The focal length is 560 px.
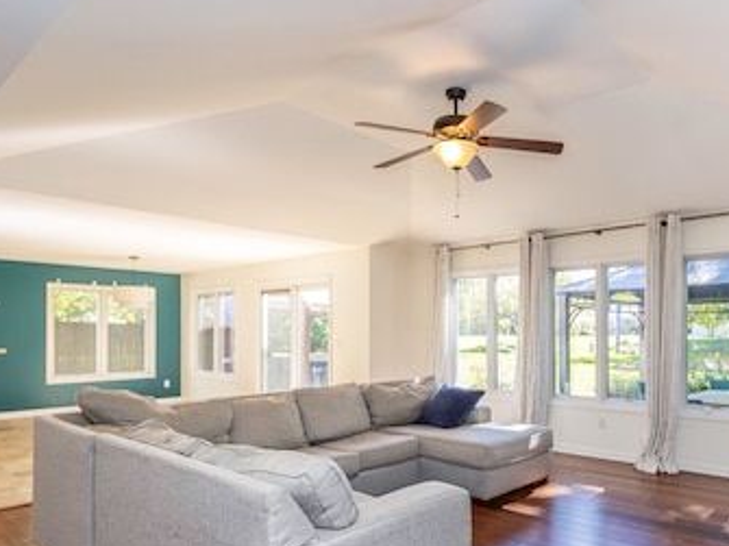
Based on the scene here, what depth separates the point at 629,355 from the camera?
5669mm

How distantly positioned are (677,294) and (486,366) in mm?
2723

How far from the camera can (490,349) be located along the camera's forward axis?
23.1ft

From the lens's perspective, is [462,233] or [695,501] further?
[462,233]

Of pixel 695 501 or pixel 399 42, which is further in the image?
pixel 695 501

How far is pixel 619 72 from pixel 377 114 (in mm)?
1869

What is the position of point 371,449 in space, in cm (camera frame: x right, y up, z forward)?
(8, -135, 423)

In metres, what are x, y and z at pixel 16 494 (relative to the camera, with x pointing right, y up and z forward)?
(-2.75, -1.85, 5.10)

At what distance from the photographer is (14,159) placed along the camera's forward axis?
473 centimetres

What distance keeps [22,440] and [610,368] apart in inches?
275

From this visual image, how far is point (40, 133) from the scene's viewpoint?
3974mm

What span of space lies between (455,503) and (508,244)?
4815mm

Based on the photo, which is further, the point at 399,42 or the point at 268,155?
the point at 268,155

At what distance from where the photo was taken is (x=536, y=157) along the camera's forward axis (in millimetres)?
5049

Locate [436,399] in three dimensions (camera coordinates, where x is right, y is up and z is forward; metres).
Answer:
(0.69, -1.18, 5.07)

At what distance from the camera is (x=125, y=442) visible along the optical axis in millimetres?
2845

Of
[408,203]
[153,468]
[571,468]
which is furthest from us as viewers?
[408,203]

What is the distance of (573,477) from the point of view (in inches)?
191

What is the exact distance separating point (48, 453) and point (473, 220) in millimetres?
4620

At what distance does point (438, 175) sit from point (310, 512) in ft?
14.5

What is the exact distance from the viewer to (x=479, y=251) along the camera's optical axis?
7.23 meters

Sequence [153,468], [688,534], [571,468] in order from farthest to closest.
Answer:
[571,468]
[688,534]
[153,468]

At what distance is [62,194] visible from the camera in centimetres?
535
